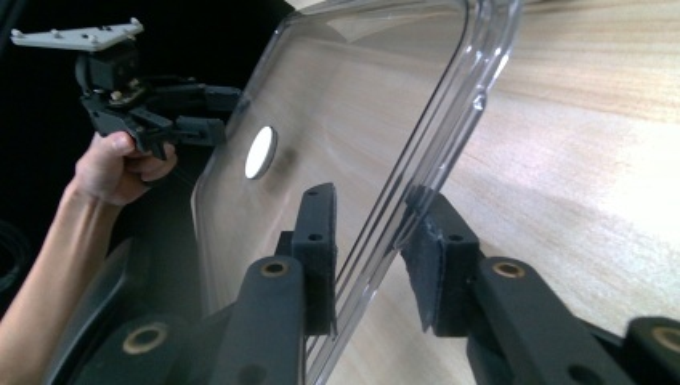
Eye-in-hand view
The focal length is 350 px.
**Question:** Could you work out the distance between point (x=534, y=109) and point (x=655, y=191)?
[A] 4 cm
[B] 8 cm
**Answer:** A

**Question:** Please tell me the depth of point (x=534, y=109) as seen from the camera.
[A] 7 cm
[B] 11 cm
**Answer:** B

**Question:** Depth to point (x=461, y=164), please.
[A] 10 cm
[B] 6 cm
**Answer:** A

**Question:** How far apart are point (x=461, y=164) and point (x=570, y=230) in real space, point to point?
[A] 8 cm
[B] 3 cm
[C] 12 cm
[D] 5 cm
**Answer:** B

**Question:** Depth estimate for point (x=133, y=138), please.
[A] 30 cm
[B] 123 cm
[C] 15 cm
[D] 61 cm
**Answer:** A

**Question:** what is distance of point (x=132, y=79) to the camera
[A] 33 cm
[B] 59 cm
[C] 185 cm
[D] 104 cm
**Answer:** A

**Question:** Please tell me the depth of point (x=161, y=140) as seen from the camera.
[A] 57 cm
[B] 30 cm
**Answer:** B

